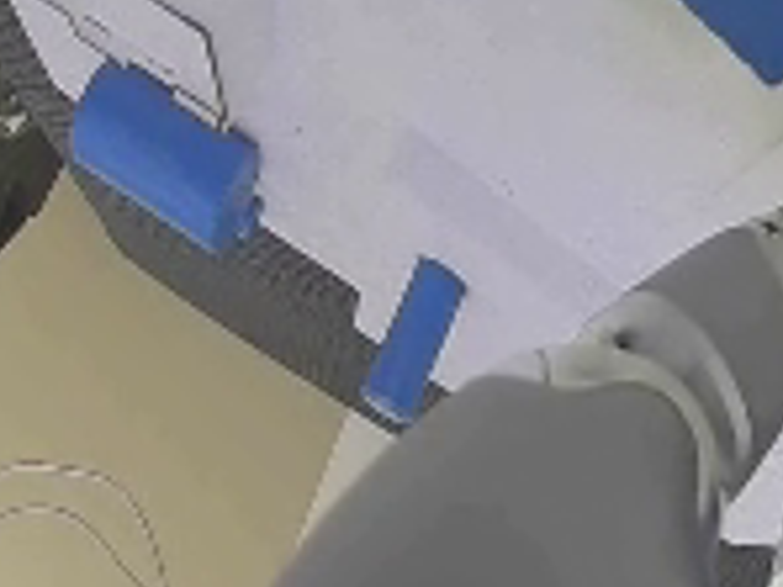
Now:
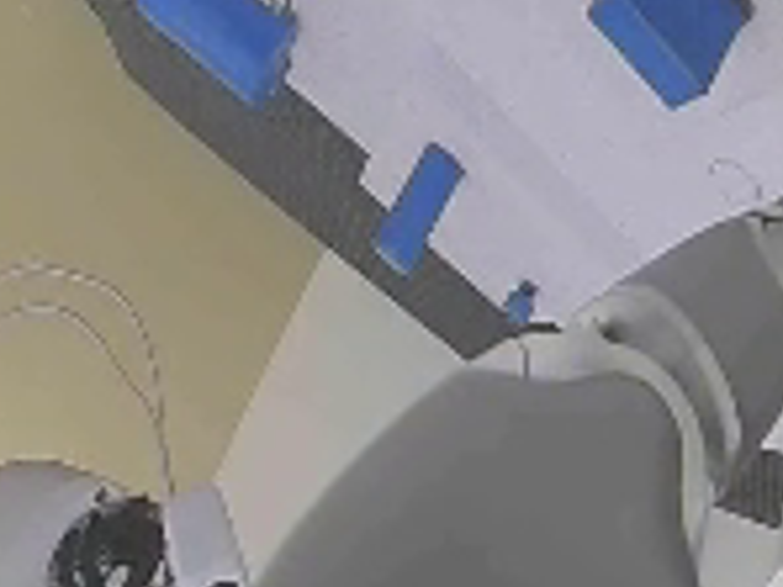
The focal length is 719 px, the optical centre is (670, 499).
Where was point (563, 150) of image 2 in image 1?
[589, 233]
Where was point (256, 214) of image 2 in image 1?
[278, 381]
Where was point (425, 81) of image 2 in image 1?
[406, 180]
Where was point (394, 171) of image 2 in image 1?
[382, 301]
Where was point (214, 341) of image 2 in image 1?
[247, 514]
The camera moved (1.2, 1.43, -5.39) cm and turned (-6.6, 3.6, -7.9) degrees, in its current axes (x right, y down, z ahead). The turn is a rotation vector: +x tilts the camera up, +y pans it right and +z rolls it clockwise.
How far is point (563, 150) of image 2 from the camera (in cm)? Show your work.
In image 1: (589, 233)
Lens distortion: too large to triangulate
Depth by eye ≈ 21.0 cm
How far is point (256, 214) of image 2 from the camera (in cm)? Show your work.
In image 1: (278, 381)
Lens distortion: too large to triangulate
Depth by eye ≈ 154.6 cm
